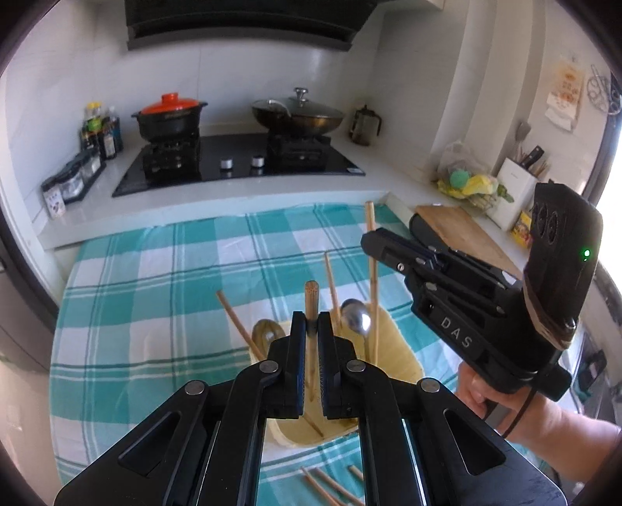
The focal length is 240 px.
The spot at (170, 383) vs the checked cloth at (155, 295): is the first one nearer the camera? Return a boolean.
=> True
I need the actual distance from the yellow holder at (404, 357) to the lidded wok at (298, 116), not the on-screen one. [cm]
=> 63.4
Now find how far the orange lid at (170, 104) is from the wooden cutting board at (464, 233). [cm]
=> 89.5
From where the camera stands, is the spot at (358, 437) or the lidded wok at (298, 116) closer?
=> spot at (358, 437)
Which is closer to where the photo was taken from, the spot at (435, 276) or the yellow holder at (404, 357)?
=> spot at (435, 276)
